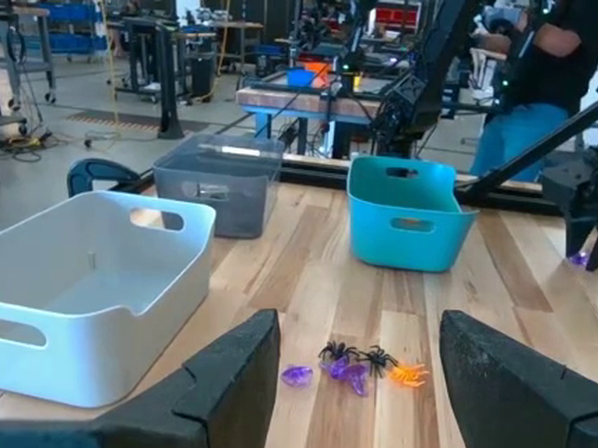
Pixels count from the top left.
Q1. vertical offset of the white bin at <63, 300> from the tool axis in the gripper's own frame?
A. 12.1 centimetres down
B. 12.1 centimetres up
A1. A.

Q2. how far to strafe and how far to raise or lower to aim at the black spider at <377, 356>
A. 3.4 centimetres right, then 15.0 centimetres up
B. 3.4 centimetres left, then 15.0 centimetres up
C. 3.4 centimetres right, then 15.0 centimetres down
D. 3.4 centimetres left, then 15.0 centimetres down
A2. C.

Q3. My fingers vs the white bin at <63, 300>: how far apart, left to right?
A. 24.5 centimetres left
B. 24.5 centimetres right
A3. A.

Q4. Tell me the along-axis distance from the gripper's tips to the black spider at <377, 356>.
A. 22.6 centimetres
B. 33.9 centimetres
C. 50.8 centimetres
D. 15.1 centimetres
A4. A.

